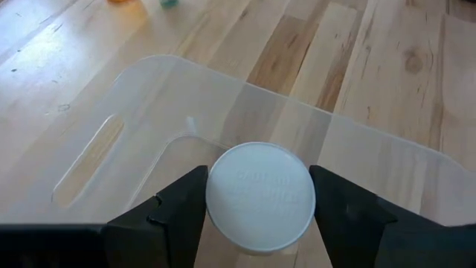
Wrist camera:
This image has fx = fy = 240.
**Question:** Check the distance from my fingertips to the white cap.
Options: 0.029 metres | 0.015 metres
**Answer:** 0.015 metres

